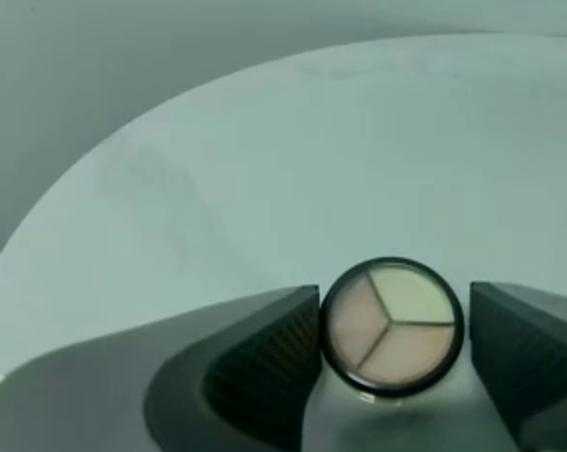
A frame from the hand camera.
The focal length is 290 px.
Query: Work out whether the spot at pixel column 129, row 152 or the spot at pixel column 540, row 277 is the more distant one. Tell me briefly.
Result: The spot at pixel column 129, row 152, by depth.
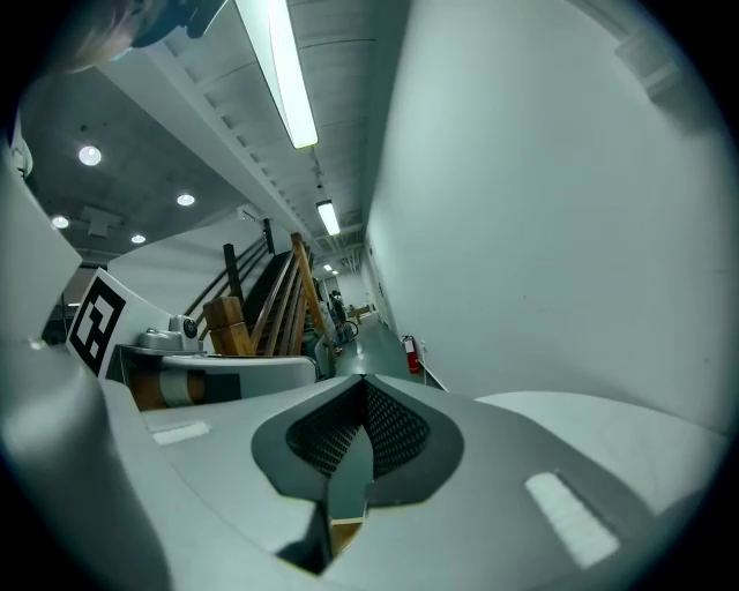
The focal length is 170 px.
Query: Work out whether the spot at pixel column 238, row 254 or the spot at pixel column 498, row 384 is the more distant one. Tell me briefly.
Result: The spot at pixel column 238, row 254, by depth.
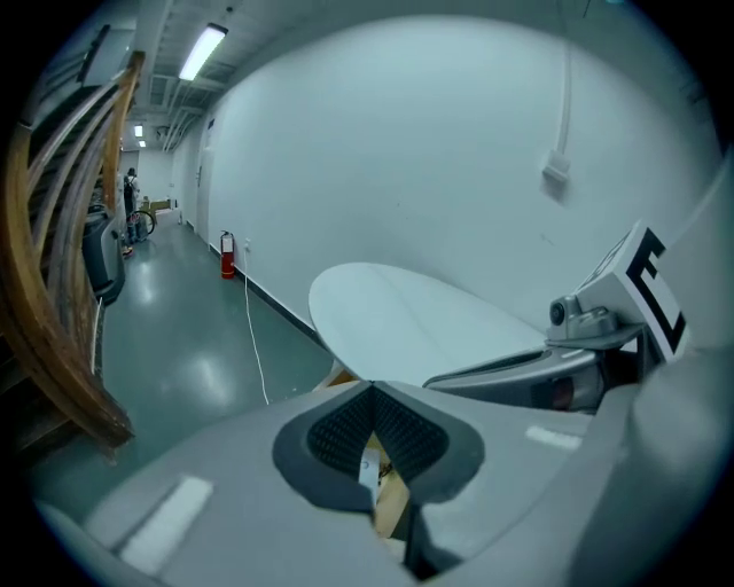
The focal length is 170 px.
Query: Work out whether the spot at pixel column 354, row 267 or the spot at pixel column 301, row 357 is the more distant one. Tell me briefly.
Result: The spot at pixel column 301, row 357, by depth.
